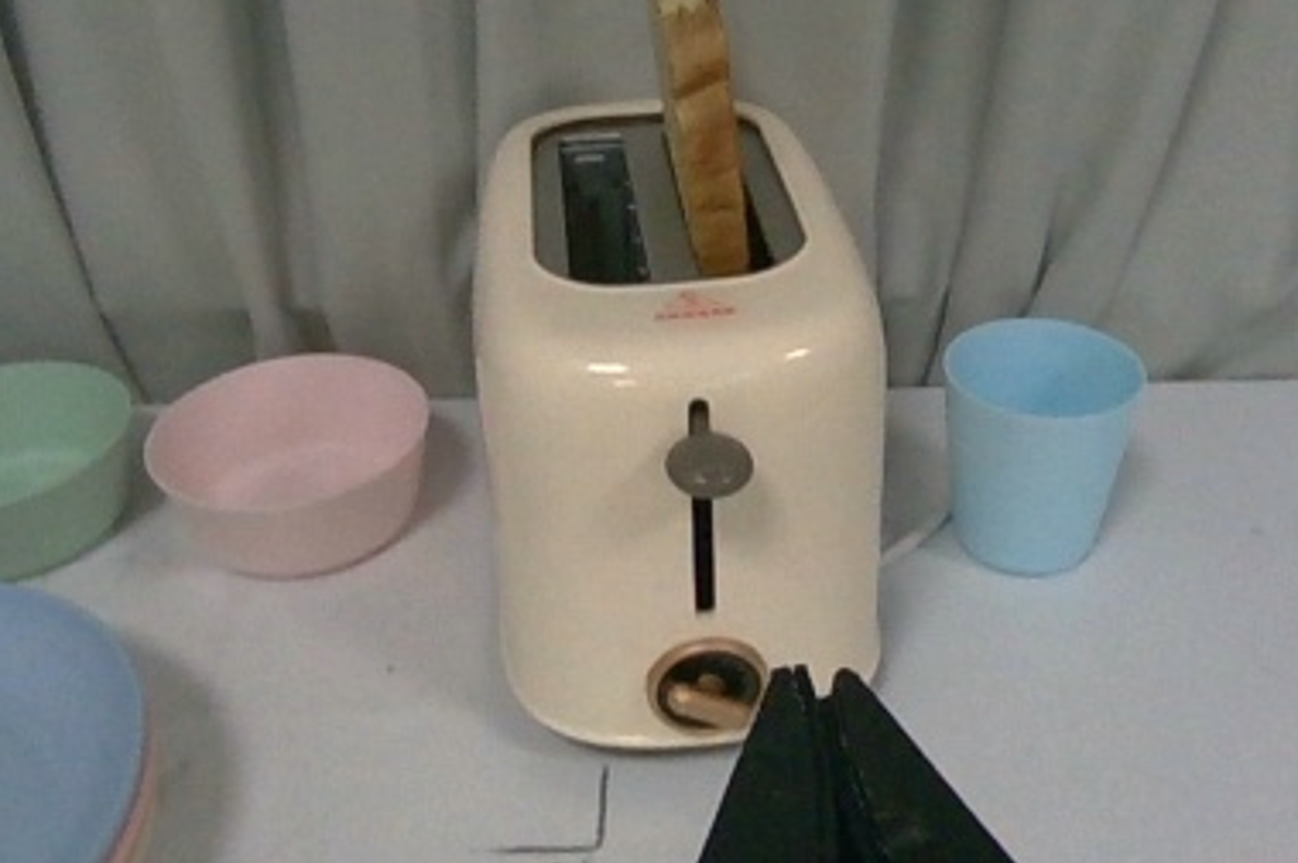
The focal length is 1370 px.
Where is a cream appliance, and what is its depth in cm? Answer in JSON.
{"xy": [683, 422], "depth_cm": 39.0}
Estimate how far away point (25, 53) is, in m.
0.558
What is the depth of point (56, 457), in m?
0.620
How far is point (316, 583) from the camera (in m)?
0.549
